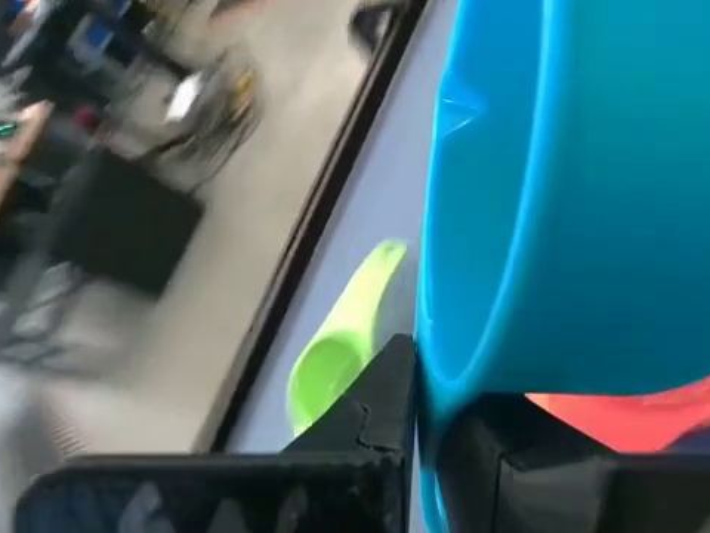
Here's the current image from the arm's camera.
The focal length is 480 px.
Input: How far off is point x=397, y=48 from point x=621, y=258? I need it in cm. Tell me briefly.
Output: Roughly 44.7 cm.
Input: In the actual world, point x=479, y=40 is how far from point x=555, y=431? I need it in cm. Tell me briefly.
Output: About 11.3 cm, straight-line.
Input: how far away is point x=479, y=40 from the camera in this shot
I need it in cm. Tell me briefly.
Output: 13.5 cm.
